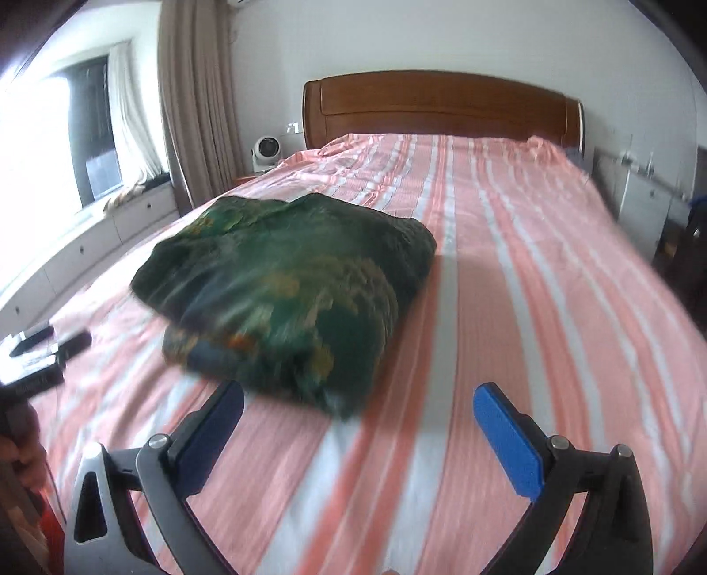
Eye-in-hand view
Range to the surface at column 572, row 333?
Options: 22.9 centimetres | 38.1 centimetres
22.9 centimetres
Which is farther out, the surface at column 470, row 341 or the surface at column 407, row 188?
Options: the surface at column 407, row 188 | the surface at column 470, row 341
the surface at column 407, row 188
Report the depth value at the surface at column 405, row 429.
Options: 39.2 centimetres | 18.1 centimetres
18.1 centimetres
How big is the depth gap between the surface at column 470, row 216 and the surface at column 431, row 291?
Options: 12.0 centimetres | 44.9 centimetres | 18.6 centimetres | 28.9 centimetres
18.6 centimetres
